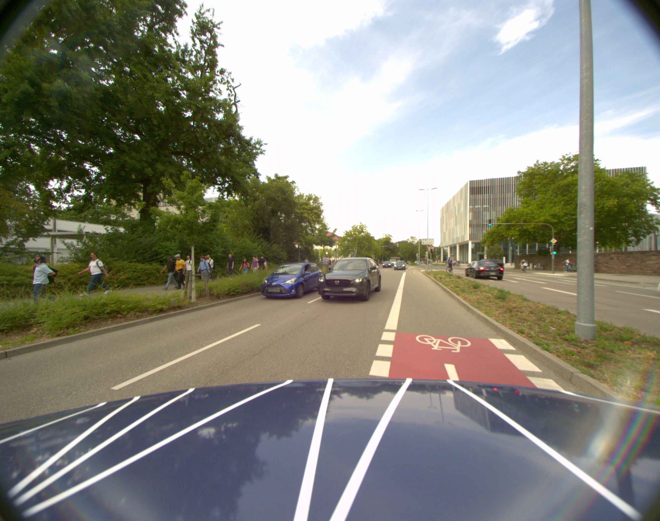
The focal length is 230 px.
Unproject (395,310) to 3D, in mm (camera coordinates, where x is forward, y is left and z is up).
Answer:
(7452, -2051, -1533)

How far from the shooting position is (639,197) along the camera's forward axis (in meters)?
25.7

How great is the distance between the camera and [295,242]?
35348 mm

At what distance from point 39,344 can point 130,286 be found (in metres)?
7.68

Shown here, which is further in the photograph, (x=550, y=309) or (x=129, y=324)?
(x=550, y=309)

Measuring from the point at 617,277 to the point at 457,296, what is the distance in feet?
73.1

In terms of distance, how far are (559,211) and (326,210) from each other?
28.3 meters

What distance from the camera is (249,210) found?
24714mm

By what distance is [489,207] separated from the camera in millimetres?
75538

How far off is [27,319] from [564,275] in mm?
36895

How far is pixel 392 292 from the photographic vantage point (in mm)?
11709

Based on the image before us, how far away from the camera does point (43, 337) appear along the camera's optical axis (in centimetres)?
494

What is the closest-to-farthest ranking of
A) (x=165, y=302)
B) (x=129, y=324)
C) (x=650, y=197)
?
(x=129, y=324) < (x=165, y=302) < (x=650, y=197)

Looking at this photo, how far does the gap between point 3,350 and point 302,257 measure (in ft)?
94.1

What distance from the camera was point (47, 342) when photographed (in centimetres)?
474

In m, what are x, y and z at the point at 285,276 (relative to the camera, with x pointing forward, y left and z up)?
(9.97, 1.98, -0.58)

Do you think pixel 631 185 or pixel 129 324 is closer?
pixel 129 324

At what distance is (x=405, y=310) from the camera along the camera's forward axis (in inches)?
293

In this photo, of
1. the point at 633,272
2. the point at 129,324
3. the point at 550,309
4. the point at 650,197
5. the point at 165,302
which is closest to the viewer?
the point at 129,324

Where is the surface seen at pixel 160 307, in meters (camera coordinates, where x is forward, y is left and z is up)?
(6.77, 5.00, -1.30)

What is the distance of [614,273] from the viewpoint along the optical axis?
23.6 m

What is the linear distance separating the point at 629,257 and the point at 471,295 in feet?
86.5
